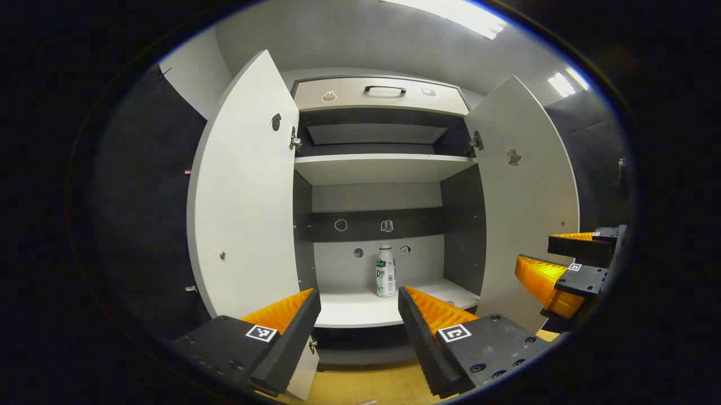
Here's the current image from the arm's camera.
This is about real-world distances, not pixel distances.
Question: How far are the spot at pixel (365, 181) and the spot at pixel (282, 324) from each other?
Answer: Somewhere around 58.1 centimeters.

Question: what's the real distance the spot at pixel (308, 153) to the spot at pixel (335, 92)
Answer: My estimate is 24.5 centimeters.

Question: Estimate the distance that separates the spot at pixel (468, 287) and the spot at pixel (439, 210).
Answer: approx 35.6 centimeters

